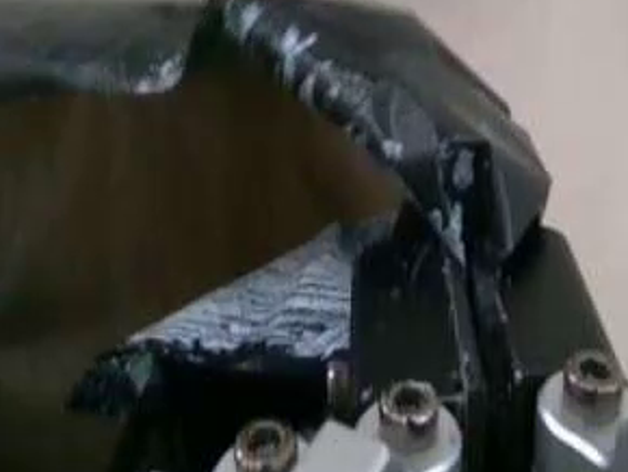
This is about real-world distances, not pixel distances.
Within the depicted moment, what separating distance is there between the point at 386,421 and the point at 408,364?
0.012 m

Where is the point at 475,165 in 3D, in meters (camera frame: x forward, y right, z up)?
(0.113, 0.027, 0.009)

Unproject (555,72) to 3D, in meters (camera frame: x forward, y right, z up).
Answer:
(0.500, 0.177, 0.090)

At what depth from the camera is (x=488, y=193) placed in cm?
11.3

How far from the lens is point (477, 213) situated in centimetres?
11.3

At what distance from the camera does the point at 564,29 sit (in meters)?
0.486

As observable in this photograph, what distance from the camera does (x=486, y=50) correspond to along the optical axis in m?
0.513

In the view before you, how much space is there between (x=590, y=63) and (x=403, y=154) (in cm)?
42.5

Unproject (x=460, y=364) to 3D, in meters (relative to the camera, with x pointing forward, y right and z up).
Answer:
(0.098, 0.021, -0.014)

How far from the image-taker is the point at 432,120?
4.57 inches

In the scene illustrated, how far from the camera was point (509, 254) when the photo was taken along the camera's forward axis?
0.368ft

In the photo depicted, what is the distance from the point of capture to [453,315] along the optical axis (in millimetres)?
105

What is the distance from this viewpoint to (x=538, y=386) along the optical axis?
0.093m

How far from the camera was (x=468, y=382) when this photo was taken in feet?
0.311
